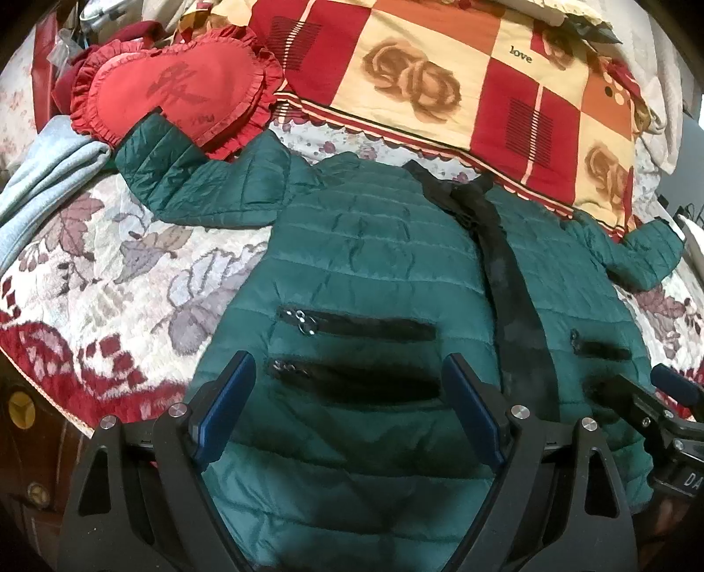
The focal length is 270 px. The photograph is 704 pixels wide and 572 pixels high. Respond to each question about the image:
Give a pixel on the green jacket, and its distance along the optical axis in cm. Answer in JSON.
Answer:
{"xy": [379, 264], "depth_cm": 22.7}

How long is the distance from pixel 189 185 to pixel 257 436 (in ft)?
1.334

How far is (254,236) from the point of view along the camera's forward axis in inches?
11.47

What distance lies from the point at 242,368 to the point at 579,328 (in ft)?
0.934

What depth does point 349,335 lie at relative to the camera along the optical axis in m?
0.184

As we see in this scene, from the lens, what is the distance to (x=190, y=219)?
0.325m

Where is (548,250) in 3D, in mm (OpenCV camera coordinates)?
(258, -50, 280)

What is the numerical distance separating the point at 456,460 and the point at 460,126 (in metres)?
0.523

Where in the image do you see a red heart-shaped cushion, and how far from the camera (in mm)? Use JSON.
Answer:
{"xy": [176, 93], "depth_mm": 317}

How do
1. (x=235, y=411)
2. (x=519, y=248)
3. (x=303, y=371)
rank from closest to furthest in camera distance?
(x=235, y=411) → (x=303, y=371) → (x=519, y=248)

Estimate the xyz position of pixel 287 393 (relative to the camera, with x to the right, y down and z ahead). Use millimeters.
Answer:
(-38, 65, 157)

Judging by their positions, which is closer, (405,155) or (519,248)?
(519,248)

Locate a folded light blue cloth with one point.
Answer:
(40, 176)

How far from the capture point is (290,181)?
1.035 ft

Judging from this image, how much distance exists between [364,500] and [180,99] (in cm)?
58.6

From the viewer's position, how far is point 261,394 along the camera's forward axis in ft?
0.508

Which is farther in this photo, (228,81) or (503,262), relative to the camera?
(228,81)

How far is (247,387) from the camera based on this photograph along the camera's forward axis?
0.335ft

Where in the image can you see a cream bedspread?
[110, 273]

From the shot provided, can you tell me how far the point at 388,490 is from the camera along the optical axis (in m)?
0.119

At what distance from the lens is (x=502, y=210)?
1.195 feet
